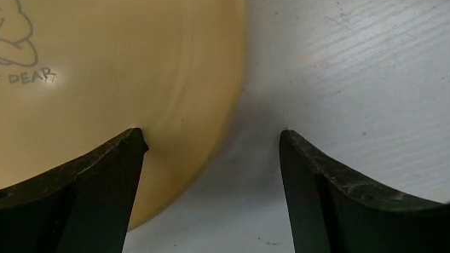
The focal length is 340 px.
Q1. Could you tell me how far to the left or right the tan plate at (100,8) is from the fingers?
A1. Maybe 4.3 cm left.

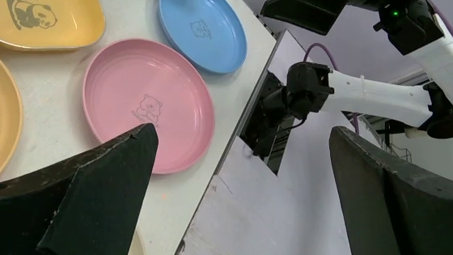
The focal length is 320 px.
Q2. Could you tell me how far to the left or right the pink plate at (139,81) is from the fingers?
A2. Maybe 16.1 cm left.

